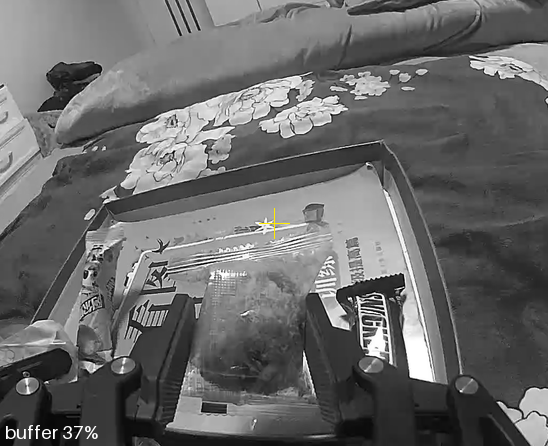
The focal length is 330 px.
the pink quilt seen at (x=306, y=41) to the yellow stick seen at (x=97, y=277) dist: 0.549m.
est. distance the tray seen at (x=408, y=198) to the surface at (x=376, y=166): 0.063m.
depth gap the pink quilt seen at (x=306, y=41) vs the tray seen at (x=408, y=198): 0.337m.
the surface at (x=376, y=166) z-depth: 0.274m.
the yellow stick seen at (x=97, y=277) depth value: 0.219m.
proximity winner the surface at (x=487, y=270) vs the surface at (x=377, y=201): The surface at (x=487, y=270).
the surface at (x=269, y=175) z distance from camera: 0.303m.
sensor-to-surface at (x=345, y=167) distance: 0.286m.
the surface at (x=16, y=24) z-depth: 1.411m.
